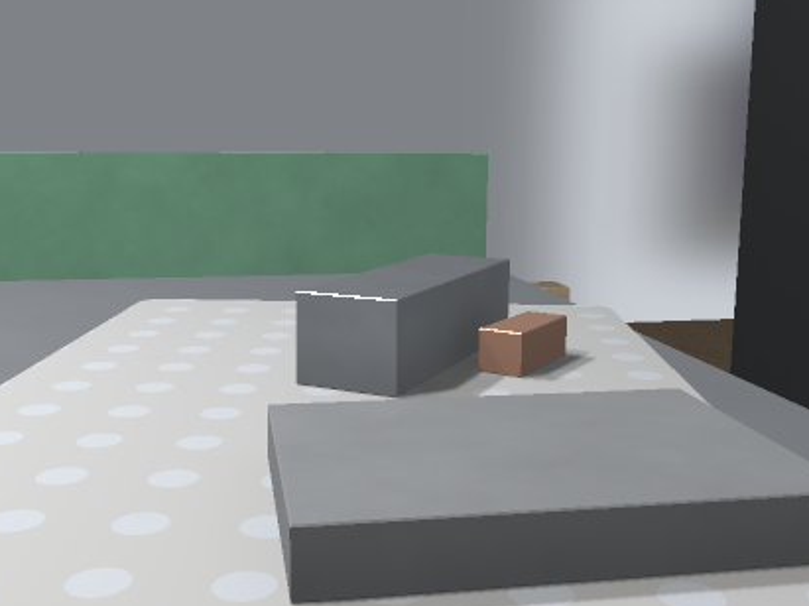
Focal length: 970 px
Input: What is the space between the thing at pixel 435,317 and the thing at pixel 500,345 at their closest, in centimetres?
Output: 2.1 cm
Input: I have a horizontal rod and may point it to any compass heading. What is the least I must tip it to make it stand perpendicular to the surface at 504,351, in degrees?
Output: 0 degrees
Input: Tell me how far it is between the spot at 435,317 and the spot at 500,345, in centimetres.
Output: 4.7 cm
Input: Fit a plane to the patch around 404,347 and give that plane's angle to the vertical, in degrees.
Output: 0 degrees
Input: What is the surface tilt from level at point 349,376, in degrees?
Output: 90 degrees
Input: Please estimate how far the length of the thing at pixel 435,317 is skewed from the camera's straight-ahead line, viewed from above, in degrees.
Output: 24 degrees
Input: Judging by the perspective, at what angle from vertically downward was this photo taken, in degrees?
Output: 80 degrees
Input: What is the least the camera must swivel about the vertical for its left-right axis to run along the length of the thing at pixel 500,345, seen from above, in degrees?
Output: 58 degrees
